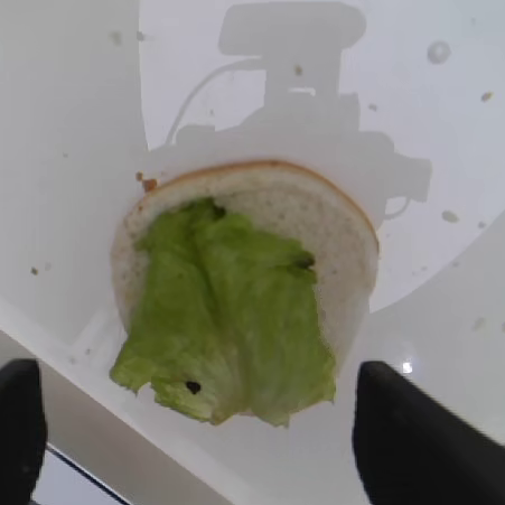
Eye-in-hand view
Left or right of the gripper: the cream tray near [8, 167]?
left
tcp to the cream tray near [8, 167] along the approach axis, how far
87mm
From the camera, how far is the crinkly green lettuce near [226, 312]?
166mm
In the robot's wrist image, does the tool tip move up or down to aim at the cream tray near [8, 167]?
up
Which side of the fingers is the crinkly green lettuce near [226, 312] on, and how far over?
right by 9mm
